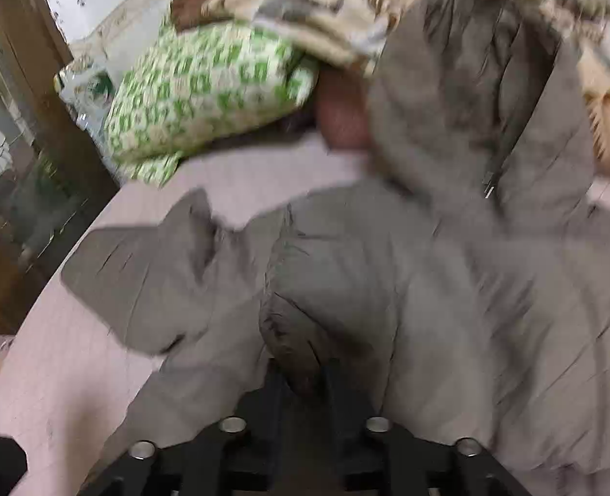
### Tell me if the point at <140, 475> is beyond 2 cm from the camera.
Yes

